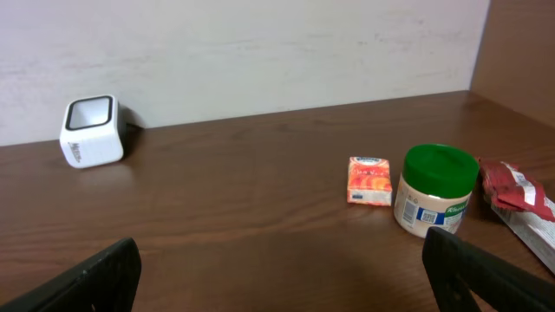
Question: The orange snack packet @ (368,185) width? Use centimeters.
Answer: 5.0cm.

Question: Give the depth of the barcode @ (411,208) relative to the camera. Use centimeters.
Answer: 29.3cm.

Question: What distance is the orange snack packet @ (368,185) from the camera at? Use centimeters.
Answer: 34.2cm.

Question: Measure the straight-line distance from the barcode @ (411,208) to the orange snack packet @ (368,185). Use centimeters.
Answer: 5.9cm.

